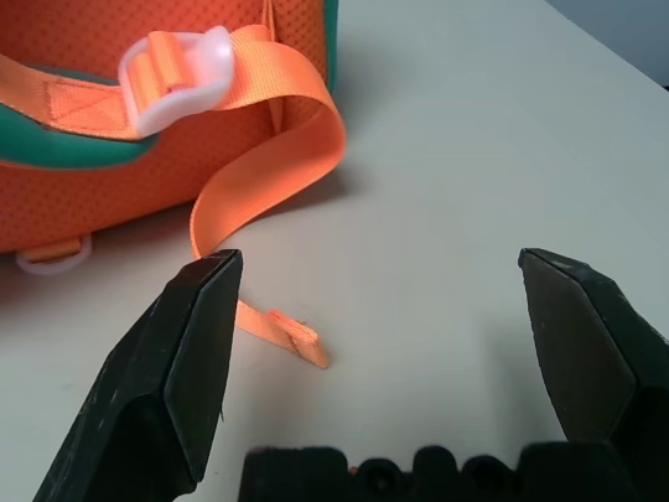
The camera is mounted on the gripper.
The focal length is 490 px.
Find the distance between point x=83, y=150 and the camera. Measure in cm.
16.5
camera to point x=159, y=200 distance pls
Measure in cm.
21.1
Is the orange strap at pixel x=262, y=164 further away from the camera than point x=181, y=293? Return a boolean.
true
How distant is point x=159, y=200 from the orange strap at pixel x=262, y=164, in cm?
4.7
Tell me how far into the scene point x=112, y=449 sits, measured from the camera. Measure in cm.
7.3
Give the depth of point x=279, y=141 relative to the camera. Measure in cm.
21.9
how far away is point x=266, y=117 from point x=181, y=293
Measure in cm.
13.1
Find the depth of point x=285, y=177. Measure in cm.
22.1
